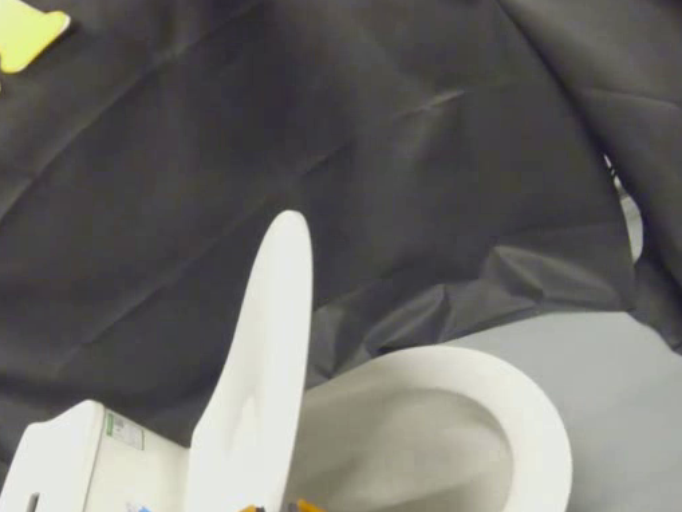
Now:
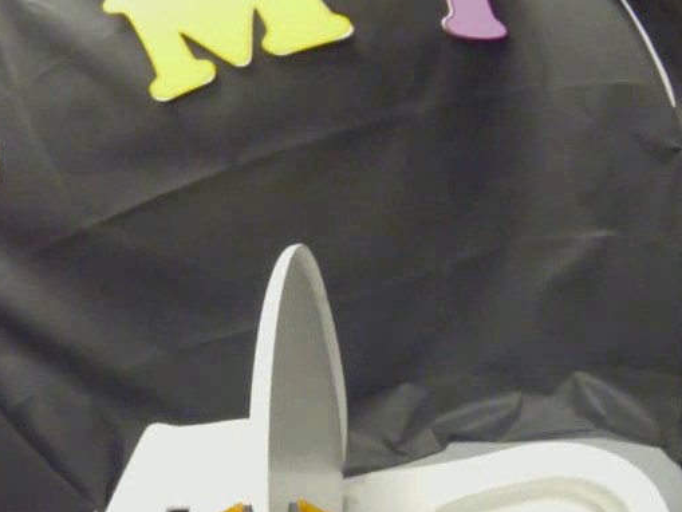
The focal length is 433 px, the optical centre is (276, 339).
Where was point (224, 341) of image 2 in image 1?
[118, 324]
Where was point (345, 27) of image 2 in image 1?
[62, 19]
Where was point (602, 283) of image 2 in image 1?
[474, 149]
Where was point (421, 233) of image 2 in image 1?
[240, 165]
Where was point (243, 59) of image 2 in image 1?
out of view
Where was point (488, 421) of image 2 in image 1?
[417, 323]
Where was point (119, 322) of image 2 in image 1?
[27, 338]
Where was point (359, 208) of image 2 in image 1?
[164, 165]
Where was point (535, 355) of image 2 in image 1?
[438, 244]
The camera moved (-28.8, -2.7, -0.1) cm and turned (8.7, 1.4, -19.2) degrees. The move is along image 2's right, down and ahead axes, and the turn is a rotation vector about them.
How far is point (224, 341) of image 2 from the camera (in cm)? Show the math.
In image 1: (118, 324)
Lens distortion: too large to triangulate
Depth by eye: about 103.2 cm
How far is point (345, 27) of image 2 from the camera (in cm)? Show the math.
In image 1: (62, 19)
Lens distortion: too large to triangulate
Depth by eye: about 56.4 cm
